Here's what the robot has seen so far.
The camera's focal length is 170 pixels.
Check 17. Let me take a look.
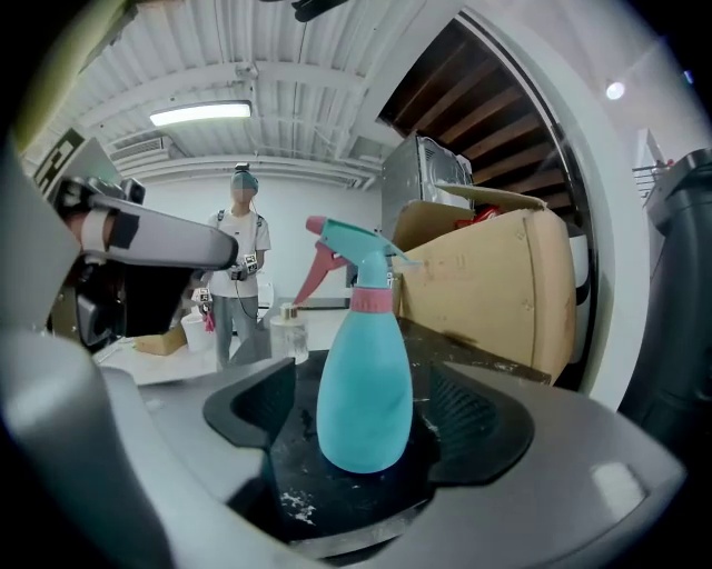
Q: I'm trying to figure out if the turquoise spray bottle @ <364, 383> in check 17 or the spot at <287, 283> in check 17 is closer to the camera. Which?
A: the turquoise spray bottle @ <364, 383> in check 17
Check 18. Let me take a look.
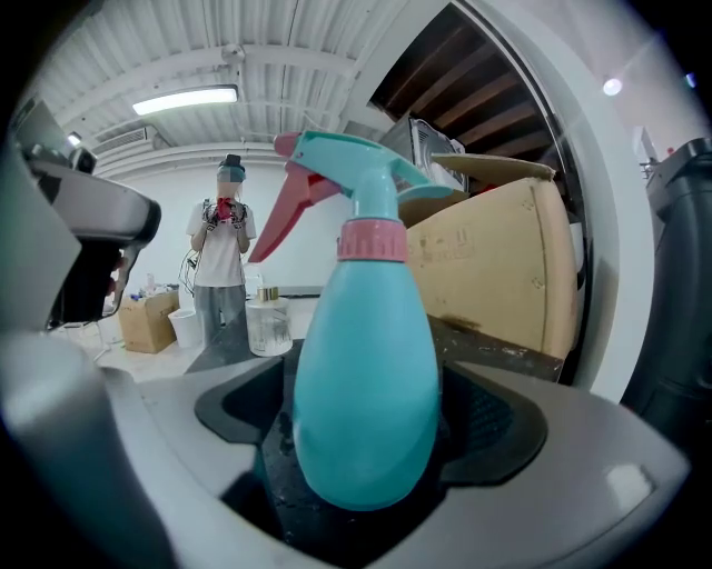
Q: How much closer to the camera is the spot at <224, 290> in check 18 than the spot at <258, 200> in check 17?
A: 1.26 m
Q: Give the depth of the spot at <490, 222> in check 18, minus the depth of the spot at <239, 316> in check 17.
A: -0.74 m
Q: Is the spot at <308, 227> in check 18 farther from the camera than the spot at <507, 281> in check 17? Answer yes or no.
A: yes
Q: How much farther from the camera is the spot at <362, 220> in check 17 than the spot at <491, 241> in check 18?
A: 2.48 m
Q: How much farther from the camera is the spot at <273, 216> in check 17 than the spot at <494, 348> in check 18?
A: 2.03 m
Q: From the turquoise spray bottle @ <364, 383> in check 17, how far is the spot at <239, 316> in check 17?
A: 1.22 m
